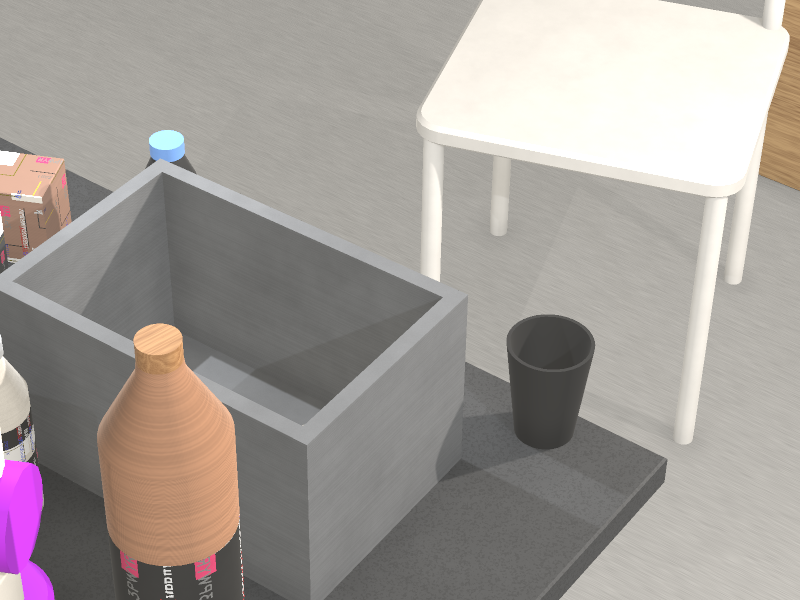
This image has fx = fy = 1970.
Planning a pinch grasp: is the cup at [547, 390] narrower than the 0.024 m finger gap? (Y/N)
N
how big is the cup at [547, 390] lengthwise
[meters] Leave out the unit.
0.1
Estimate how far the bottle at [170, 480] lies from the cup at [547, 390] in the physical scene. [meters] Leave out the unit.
0.4
